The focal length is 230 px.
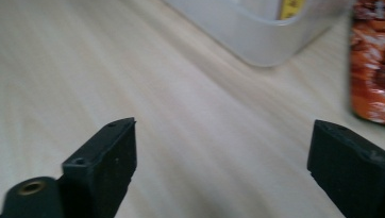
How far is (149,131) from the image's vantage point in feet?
0.527

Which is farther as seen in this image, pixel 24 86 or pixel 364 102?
pixel 24 86

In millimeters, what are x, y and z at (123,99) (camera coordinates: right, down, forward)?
(-52, -7, 176)

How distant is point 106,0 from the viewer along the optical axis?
0.246 m

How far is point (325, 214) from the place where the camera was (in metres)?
0.126

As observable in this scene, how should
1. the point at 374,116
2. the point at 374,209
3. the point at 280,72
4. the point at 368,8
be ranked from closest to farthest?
the point at 374,209
the point at 374,116
the point at 280,72
the point at 368,8

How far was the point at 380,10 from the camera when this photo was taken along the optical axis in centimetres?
19.8

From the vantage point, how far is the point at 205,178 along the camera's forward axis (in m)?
0.141

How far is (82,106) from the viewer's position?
0.176 meters

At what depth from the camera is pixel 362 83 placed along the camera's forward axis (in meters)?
0.162

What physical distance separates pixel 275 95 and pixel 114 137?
129mm

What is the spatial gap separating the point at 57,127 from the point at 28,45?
10.2cm

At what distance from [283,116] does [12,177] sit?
0.183m

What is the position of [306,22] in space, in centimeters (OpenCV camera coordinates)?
(8.0, -6.0, 16.0)

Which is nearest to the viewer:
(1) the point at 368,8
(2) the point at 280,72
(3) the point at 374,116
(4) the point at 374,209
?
(4) the point at 374,209

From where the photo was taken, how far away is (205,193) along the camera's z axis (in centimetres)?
13.6

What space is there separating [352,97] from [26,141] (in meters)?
0.230

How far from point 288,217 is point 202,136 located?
0.070 metres

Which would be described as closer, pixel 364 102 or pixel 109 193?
pixel 109 193

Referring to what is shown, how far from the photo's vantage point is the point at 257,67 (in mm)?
186

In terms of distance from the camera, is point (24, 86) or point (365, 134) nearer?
point (365, 134)

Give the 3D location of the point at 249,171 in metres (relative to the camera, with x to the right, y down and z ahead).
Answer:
(0.035, 0.039, 0.141)

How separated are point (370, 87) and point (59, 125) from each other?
223 mm
